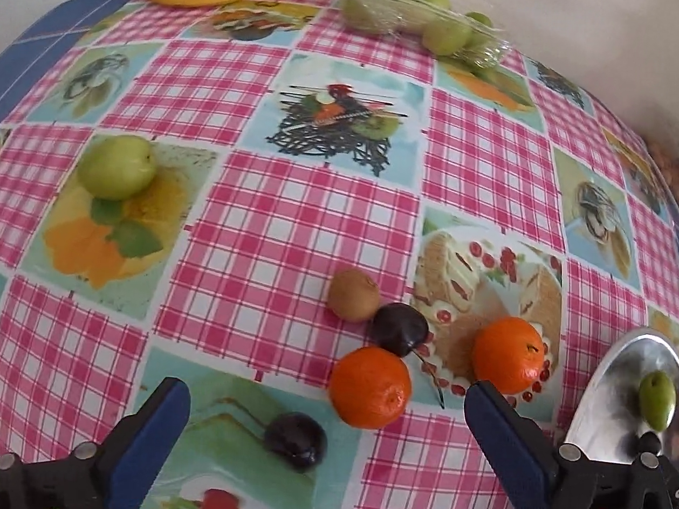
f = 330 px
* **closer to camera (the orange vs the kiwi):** The orange
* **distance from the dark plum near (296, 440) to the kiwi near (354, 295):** 7 centimeters
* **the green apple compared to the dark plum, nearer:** The dark plum
